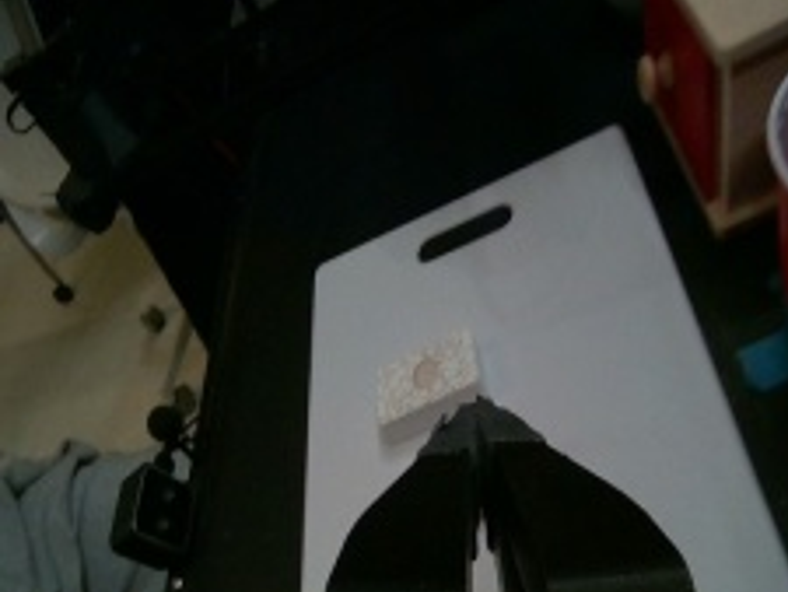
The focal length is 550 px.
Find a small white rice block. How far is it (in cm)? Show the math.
Position in the image: (415, 390)
Edge pixels: (380, 411), (474, 364)
Span in pixels = sqrt((474 - 380)^2 + (411 - 364)^2) = 105 px
True span: about 7.1 cm
Distance = focal length * true span / span in pixels = 550 * 7.1 / 105 = 37.2 cm
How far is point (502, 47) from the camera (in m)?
0.587
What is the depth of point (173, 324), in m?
1.862
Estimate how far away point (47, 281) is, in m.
2.440
